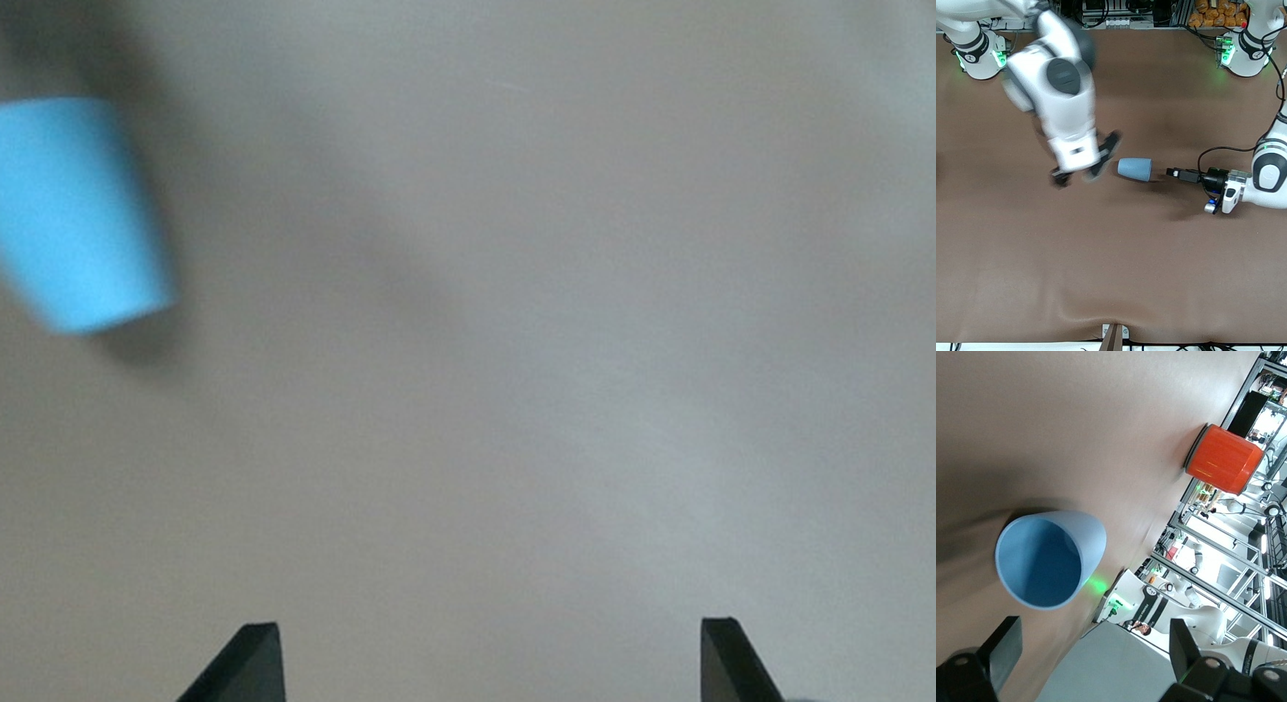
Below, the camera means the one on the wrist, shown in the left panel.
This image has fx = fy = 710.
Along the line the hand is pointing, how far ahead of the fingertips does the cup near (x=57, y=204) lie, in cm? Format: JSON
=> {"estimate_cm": 20.0}
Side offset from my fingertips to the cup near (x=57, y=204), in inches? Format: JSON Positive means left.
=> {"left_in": 8.8}
